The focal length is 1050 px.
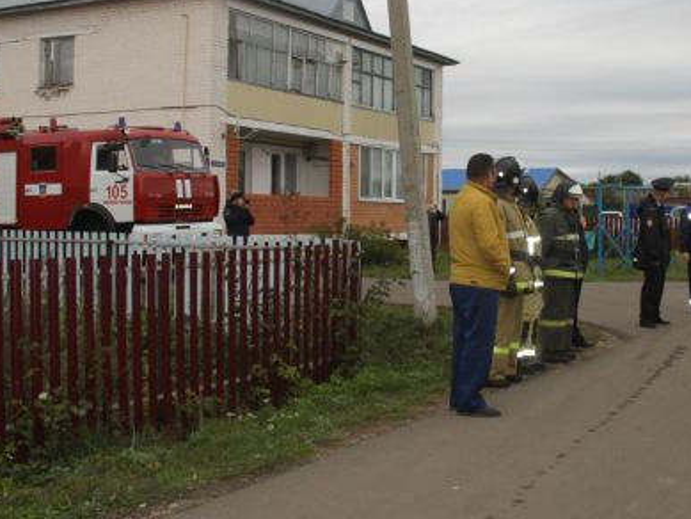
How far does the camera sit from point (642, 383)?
909 centimetres

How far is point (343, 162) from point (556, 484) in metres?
24.6

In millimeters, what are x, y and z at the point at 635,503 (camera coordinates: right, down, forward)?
(1529, 1291, 5480)

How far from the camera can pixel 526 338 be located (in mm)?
9768

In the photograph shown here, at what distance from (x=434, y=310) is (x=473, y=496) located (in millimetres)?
5989

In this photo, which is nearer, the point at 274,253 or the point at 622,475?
the point at 622,475

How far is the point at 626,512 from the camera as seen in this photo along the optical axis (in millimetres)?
5330

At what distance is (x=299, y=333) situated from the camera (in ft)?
29.9

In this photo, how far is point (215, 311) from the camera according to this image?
8.14 meters

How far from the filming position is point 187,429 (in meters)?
7.71

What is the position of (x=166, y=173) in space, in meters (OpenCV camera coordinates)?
(-3.15, -1.52, 18.79)

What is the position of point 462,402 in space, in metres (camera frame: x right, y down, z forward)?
(0.90, 1.09, 8.00)

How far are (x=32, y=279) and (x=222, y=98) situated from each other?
749 inches

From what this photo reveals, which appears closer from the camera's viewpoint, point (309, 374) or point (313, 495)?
point (313, 495)

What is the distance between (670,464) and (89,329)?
3.77 meters

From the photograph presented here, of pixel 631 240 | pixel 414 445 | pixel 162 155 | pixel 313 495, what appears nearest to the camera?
pixel 313 495

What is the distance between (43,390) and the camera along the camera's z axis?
264 inches

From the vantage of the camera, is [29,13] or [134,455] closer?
[134,455]

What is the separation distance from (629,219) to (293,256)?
17.7 metres

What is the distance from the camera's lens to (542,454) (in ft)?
21.7

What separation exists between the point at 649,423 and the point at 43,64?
23.6 meters

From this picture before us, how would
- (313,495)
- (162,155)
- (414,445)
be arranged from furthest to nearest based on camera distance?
(162,155)
(414,445)
(313,495)

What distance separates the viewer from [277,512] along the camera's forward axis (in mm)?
5578
